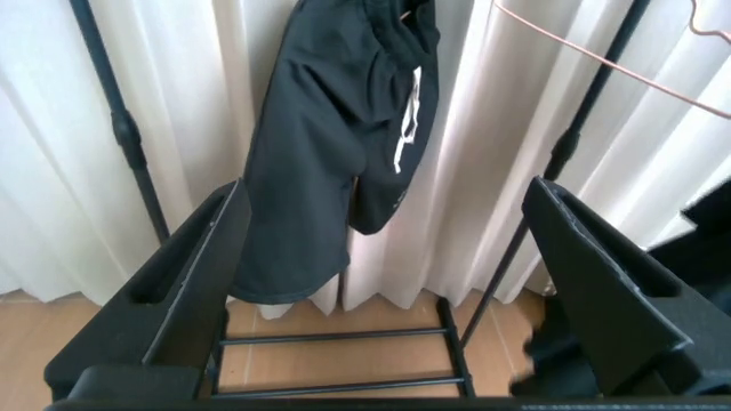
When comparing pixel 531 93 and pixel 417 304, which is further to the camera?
pixel 417 304

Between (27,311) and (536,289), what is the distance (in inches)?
67.48

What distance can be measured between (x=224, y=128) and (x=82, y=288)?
0.83 meters

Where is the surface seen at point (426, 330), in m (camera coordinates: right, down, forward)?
(0.216, 0.428, 1.245)

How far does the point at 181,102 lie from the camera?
75.5 centimetres

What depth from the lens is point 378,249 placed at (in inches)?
44.60

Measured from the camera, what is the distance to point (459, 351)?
115.8 cm

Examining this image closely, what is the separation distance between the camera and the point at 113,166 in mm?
873

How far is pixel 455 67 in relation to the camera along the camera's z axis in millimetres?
715

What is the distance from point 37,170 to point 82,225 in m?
0.20

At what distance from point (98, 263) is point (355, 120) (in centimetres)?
107.0

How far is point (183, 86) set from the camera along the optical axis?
736 mm

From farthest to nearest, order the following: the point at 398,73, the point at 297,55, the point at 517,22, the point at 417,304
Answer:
the point at 417,304 → the point at 517,22 → the point at 398,73 → the point at 297,55

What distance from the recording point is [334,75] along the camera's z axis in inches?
16.48

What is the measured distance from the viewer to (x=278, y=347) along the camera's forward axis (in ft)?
3.83

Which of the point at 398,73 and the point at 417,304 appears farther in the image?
the point at 417,304

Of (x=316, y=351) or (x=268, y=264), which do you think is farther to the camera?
(x=316, y=351)

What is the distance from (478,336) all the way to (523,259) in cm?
29.9

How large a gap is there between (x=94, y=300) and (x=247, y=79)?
1007 mm

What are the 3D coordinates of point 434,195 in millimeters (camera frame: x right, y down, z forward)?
(180, -19, 928)

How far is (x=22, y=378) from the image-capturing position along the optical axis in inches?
40.14

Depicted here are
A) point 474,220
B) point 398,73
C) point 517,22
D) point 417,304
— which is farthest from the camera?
point 417,304

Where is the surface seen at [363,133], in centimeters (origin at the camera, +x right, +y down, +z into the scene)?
(0.2, -10.1, 53.8)
